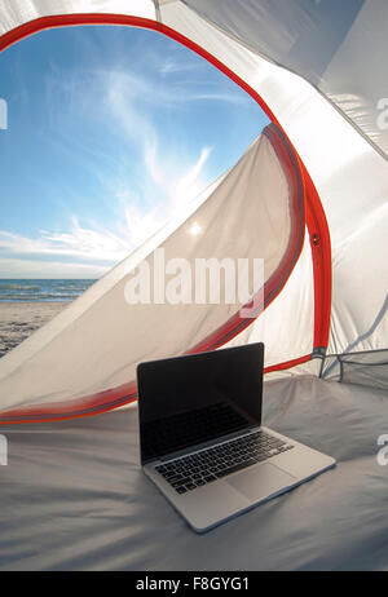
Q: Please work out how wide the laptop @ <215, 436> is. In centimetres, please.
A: Looks like 28.0 centimetres.
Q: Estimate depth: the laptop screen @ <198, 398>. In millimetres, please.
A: I'd say 710 millimetres.
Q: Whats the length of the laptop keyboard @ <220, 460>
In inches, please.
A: Approximately 10.5 inches.
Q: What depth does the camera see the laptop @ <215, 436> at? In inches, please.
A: Approximately 28.6 inches.
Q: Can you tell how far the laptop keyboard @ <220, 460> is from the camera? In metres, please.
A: I'd estimate 0.662 metres.
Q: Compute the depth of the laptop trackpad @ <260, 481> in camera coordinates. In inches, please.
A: Maybe 24.0 inches.
